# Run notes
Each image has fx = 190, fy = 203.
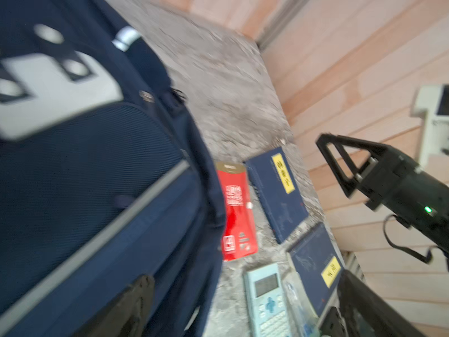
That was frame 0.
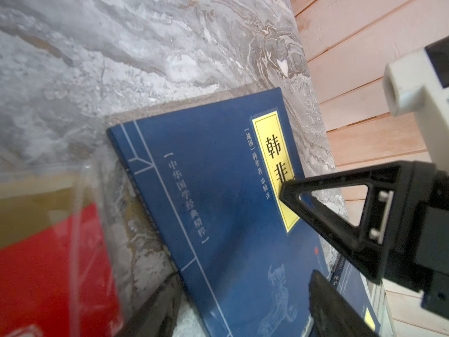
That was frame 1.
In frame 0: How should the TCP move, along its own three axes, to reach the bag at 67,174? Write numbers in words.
Seventeen centimetres to the left / one centimetre up / ten centimetres forward

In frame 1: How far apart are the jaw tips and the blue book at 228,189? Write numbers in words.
Five centimetres

